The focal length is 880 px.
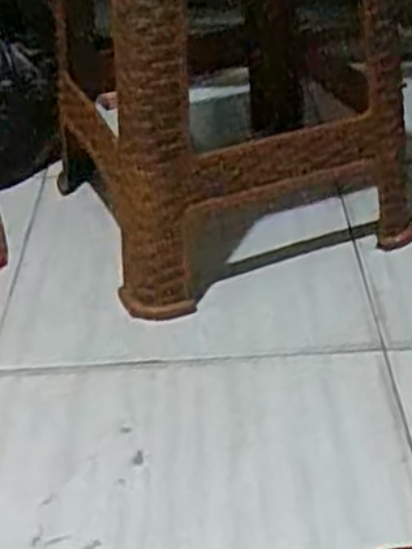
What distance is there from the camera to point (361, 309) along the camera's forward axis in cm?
95.0

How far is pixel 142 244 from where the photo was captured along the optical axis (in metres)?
0.967

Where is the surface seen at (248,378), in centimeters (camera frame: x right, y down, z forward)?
(4.3, 10.3, 88.1)

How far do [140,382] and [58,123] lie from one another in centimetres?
46.1

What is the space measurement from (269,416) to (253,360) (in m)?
0.083

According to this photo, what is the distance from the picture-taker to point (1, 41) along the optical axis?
1.117 m

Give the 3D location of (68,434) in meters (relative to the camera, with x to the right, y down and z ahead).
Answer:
(-0.123, 0.143, 0.812)

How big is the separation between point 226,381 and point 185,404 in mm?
53

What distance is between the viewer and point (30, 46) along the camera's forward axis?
1.107 meters

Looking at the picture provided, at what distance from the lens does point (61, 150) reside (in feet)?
3.988

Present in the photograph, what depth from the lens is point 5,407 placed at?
0.853 meters

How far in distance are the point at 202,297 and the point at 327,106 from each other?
0.820 ft

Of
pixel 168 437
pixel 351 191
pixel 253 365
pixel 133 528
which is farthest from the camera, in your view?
pixel 351 191

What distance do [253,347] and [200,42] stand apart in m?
0.320

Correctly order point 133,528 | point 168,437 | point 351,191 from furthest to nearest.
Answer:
1. point 351,191
2. point 168,437
3. point 133,528

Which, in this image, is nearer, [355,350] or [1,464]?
[1,464]

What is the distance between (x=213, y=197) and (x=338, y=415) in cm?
27.4

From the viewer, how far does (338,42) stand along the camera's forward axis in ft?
2.847

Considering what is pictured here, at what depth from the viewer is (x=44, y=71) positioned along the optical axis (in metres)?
1.129

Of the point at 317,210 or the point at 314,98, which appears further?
the point at 317,210

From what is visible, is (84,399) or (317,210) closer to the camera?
(84,399)

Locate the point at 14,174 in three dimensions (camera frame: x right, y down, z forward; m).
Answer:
(-0.281, -0.149, 1.310)

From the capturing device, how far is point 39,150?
125.3 centimetres
